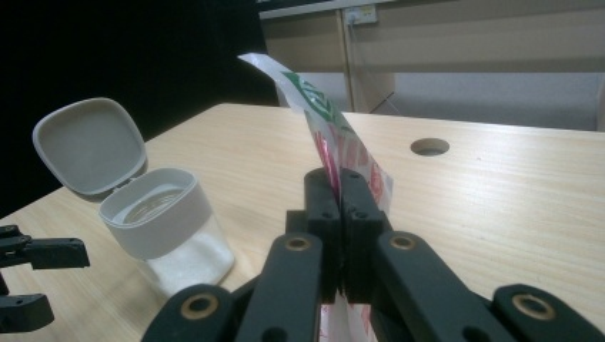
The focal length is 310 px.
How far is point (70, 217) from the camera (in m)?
0.46
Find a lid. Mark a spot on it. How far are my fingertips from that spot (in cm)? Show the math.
Where the fingertips would meet: at (326, 189), depth ≈ 11.2 cm
Lid: at (89, 146), depth ≈ 26.1 cm
Ahead = object depth - fingertip depth = 26.1 - 11.2 = 14.9 cm
Right of the fingertips ≈ -18.9 cm
Down from the fingertips ≈ -2.8 cm
Straight-line distance = sqrt(ahead^2 + right^2 + down^2) = sqrt(14.9^2 + (-18.9)^2 + (-2.8)^2) = 24.2 cm
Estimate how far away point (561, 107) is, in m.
1.70
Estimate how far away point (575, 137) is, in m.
0.38
